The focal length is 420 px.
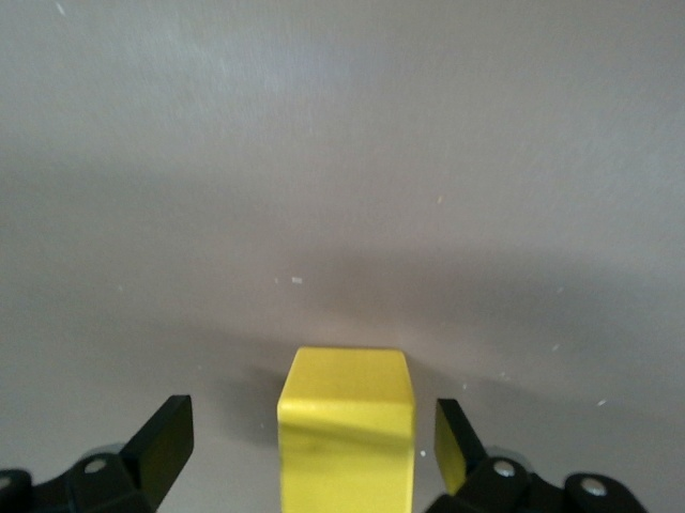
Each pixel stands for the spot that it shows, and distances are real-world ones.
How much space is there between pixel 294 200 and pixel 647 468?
208mm

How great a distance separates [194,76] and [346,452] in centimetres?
16.2

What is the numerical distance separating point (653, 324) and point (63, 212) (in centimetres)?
27.1

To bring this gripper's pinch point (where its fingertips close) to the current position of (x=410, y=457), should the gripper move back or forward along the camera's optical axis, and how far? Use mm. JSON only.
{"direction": "back", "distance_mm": 18}

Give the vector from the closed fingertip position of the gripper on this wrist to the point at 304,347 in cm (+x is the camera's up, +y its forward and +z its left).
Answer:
(1.8, 3.0, 0.8)

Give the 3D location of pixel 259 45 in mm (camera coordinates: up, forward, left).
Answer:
(88, 170, 35)

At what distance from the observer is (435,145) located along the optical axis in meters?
0.173

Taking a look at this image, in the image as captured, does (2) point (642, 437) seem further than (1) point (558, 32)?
Yes

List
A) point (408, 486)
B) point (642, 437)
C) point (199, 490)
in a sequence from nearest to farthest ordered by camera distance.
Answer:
1. point (408, 486)
2. point (642, 437)
3. point (199, 490)

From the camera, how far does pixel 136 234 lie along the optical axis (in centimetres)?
18.9

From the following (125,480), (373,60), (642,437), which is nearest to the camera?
(125,480)

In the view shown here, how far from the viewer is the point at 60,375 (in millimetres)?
206

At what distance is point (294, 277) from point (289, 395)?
5.6 cm

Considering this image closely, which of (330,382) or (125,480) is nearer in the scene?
(125,480)

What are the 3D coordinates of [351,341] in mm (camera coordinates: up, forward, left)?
(-39, 193, -3)

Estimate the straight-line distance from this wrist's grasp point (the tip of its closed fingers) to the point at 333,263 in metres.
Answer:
0.062

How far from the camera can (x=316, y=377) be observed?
165 mm

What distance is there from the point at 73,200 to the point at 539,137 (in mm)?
207

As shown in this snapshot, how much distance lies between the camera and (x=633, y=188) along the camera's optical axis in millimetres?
171

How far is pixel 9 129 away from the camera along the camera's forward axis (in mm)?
184

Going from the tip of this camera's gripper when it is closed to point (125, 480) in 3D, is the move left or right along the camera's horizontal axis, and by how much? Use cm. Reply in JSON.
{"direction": "left", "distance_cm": 4.3}

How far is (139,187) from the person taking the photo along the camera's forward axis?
0.185m

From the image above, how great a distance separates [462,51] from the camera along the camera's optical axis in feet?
0.544

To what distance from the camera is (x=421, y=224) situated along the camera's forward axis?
0.591ft

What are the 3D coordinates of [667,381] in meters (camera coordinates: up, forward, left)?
(-0.056, 0.186, -0.146)

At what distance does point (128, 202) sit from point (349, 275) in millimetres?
105

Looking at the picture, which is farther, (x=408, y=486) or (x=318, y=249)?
(x=318, y=249)
